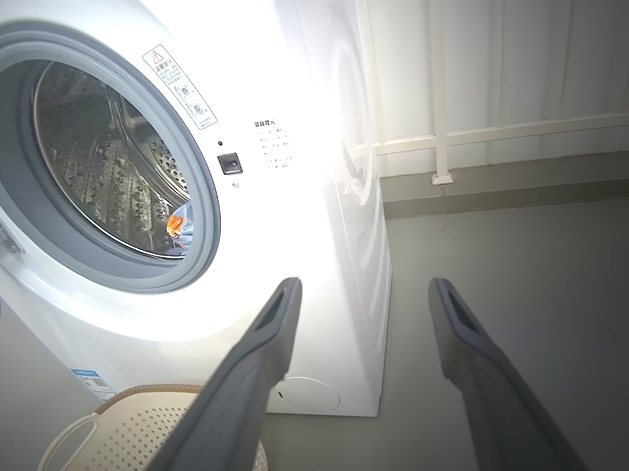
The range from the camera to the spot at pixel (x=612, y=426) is forty centimetres.
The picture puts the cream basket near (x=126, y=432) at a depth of fifty-five centimetres.
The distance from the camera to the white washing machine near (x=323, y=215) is thirty-three centimetres.
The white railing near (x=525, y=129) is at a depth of ninety-four centimetres.
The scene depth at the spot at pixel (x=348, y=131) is forty-three centimetres.
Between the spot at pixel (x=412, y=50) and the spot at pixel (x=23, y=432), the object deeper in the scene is the spot at pixel (x=412, y=50).
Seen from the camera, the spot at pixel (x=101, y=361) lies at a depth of fifty-nine centimetres.
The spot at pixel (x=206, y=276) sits forty-five centimetres from the camera.
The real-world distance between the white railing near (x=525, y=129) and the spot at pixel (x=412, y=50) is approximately forty-four centimetres.
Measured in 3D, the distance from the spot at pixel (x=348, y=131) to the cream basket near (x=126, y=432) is fifty-nine centimetres.
